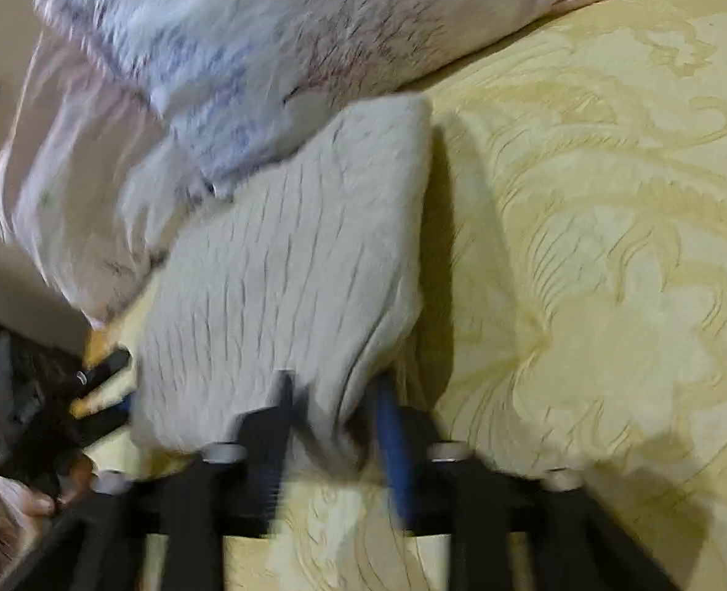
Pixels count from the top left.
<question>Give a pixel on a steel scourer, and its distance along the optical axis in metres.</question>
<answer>The camera can't see the steel scourer from here.</answer>
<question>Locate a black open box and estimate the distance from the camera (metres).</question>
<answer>No black open box in view, so I can't say.</answer>
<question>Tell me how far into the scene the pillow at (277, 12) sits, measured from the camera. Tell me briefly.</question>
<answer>Approximately 0.209 m.</answer>
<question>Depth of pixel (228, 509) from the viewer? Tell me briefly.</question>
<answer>Depth: 0.066 m.</answer>
